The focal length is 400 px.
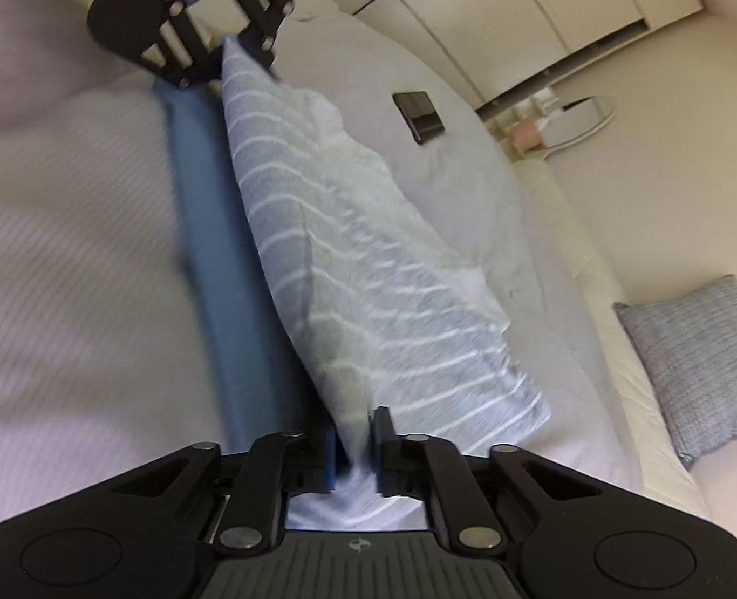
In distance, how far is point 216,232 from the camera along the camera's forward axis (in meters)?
0.18

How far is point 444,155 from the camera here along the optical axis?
0.55m

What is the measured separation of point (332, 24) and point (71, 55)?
488 mm

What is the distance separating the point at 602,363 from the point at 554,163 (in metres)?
1.18

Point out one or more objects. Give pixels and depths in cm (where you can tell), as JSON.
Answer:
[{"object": "folded blue garment", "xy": [225, 298], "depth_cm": 16.3}, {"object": "grey striped cushion", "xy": [710, 368]}, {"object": "white bed", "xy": [41, 265], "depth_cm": 10.8}]

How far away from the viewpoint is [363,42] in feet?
1.74

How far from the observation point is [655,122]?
1.26 m

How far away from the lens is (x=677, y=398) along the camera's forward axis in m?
0.60

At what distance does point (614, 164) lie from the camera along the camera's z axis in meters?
1.30

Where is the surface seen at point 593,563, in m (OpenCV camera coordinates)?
(0.034, 0.039, 0.044)

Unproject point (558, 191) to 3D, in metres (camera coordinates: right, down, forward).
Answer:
(0.642, -0.374, 1.236)

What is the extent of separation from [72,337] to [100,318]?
1.4cm

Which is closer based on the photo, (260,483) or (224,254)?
(260,483)

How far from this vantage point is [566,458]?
292 mm

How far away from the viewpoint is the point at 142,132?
0.18 meters

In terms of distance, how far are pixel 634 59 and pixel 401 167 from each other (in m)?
2.16

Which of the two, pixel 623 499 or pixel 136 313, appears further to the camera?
pixel 136 313
